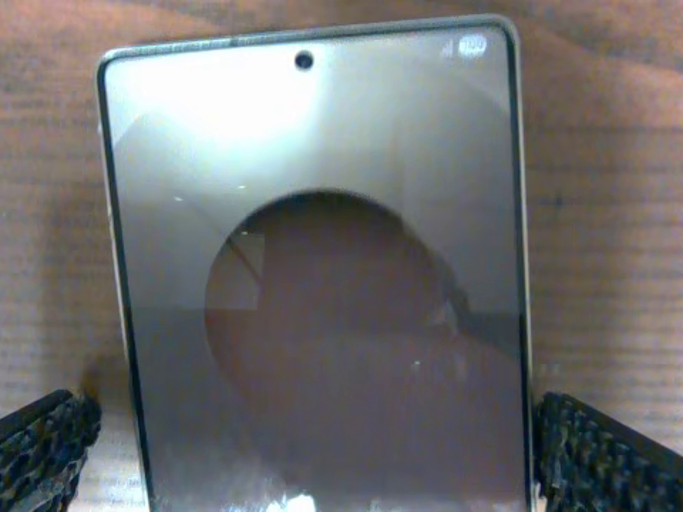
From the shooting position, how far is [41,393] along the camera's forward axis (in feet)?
0.305

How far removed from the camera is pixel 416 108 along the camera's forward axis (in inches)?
3.41

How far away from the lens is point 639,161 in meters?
0.099

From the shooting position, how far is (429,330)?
92mm

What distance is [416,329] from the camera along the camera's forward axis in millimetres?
92

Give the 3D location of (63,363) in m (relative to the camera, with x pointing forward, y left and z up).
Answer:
(0.093, 0.058, -0.022)

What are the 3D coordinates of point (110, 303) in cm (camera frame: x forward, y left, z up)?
(9.2, 4.8, -1.0)

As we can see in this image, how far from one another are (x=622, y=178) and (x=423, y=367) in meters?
0.058

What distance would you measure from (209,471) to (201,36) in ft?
0.286

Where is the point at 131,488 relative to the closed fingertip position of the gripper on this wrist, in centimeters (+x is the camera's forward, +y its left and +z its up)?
(0.1, 3.9, -1.6)

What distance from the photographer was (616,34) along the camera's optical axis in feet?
0.316

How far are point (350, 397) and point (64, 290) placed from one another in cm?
6.2

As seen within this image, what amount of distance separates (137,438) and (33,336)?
0.100 feet

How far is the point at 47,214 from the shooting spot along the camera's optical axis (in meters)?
0.090

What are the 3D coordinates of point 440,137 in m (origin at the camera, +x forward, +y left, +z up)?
(0.088, -0.018, 0.022)

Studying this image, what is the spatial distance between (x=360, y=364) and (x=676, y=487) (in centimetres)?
5.1

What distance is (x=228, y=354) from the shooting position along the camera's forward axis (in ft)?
0.295

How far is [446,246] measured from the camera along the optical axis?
9.0 cm

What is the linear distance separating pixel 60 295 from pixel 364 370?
64 mm

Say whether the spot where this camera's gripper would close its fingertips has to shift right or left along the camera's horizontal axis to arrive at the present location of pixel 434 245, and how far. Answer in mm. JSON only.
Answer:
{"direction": "right", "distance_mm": 24}

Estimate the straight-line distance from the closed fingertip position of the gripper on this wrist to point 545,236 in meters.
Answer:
0.062
